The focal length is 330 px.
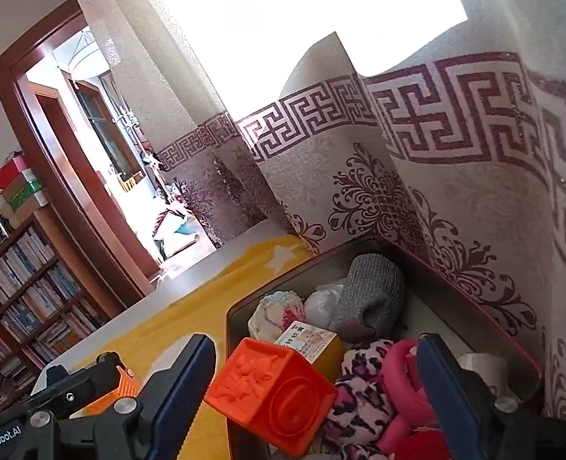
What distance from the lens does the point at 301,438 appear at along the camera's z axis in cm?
16.5

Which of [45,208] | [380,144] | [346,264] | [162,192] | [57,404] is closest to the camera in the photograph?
[57,404]

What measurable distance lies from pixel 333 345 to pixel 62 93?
3408 mm

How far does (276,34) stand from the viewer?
0.273 meters

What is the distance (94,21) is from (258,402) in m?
0.797

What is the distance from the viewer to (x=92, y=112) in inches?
141.63

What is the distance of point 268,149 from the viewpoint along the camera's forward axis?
0.316m

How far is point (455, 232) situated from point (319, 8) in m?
0.201

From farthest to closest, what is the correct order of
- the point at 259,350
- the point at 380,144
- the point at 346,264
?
the point at 346,264 → the point at 380,144 → the point at 259,350

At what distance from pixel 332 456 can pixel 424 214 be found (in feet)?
0.525

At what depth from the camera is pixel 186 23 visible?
10.52 inches

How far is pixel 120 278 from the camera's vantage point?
177.3 cm

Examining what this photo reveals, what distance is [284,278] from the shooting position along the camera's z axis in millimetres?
332

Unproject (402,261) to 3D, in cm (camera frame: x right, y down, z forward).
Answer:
(10.7, 2.7, 27.7)

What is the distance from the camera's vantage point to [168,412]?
72mm

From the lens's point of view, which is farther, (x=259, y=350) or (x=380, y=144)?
(x=380, y=144)

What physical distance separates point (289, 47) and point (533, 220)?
26.2cm

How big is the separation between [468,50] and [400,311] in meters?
0.235

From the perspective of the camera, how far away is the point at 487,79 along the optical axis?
0.097 meters

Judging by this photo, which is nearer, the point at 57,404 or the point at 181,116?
the point at 57,404

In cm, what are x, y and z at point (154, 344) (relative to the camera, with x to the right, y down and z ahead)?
(-21.0, 17.8, 47.0)

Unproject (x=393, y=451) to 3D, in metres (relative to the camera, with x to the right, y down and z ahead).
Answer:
(0.063, 0.131, 0.152)

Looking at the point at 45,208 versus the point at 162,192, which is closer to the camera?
the point at 45,208
